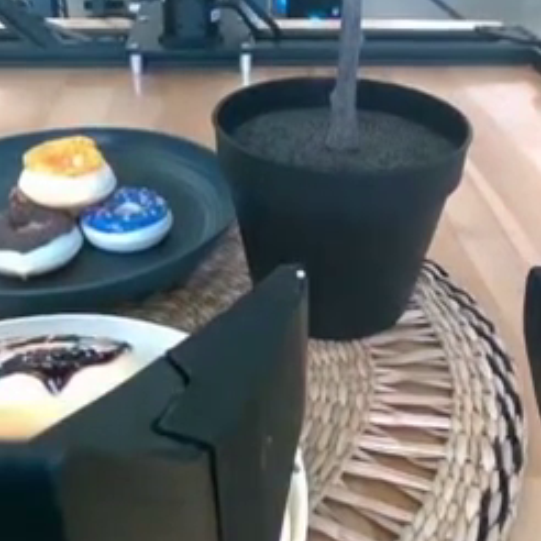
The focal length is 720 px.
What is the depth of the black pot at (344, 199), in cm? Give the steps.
Physical span ≈ 9.2 cm
Edges: (236, 208), (440, 208)
Span in the image = 440 - 236 = 204 px
Depth = focal length × physical span / span in the image = 720 × 9.2 / 204 = 32.5 cm
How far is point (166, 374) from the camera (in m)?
0.074
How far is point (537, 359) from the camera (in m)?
0.100
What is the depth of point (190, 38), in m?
0.720
